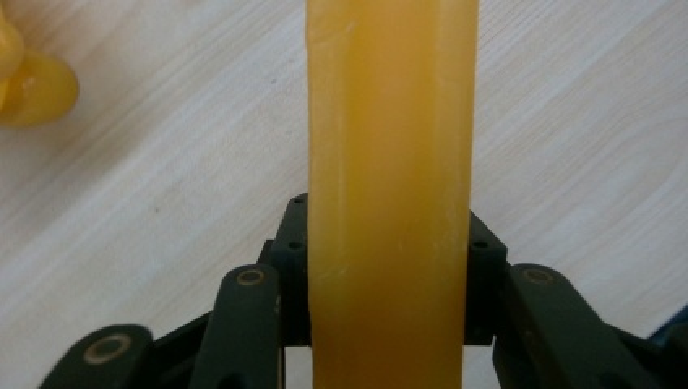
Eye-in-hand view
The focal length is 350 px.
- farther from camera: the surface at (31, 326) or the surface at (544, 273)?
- the surface at (31, 326)
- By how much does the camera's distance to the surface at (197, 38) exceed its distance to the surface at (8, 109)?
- 0.026 meters
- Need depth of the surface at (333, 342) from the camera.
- 0.070 meters
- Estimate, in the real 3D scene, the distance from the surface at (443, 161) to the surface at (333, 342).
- 0.042 meters
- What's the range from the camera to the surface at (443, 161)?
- 0.064 meters
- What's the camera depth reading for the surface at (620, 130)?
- 0.156 meters
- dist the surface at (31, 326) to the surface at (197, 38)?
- 0.145 meters
